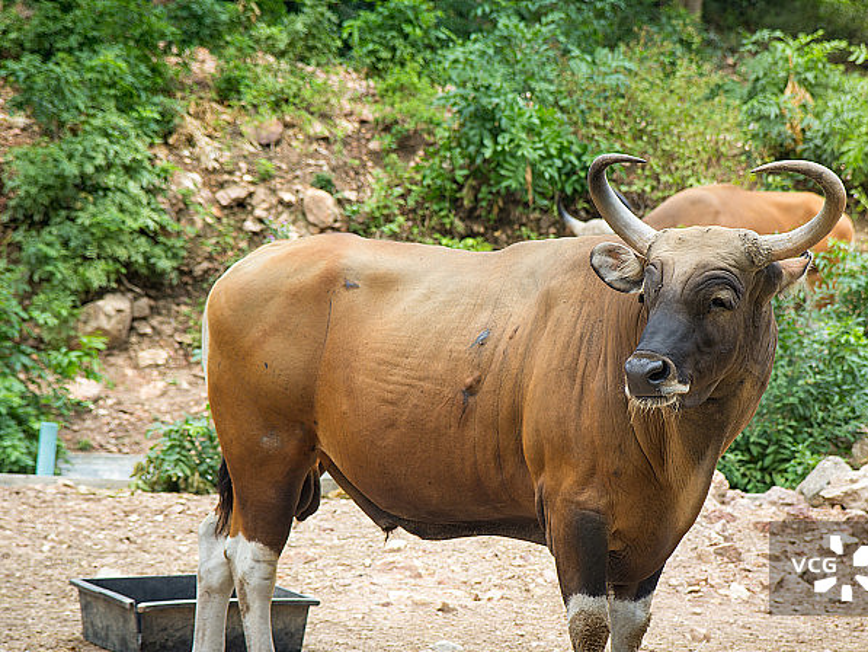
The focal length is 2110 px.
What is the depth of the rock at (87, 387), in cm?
2161.7
